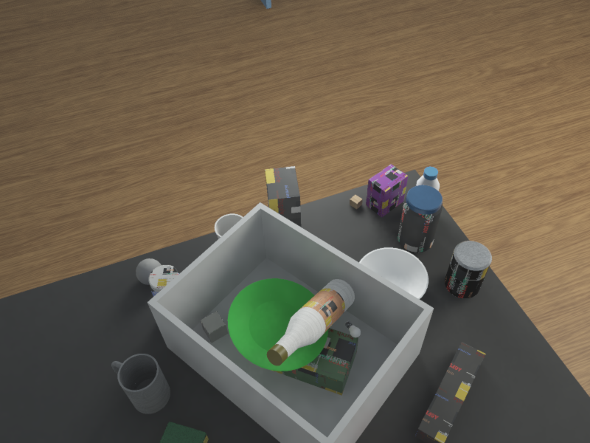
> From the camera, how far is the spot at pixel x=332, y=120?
about 261 centimetres
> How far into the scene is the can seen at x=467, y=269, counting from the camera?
about 106 centimetres
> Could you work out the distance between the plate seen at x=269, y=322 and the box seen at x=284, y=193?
about 28 centimetres
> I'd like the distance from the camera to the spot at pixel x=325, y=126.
about 259 centimetres
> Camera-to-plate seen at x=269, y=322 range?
about 102 centimetres
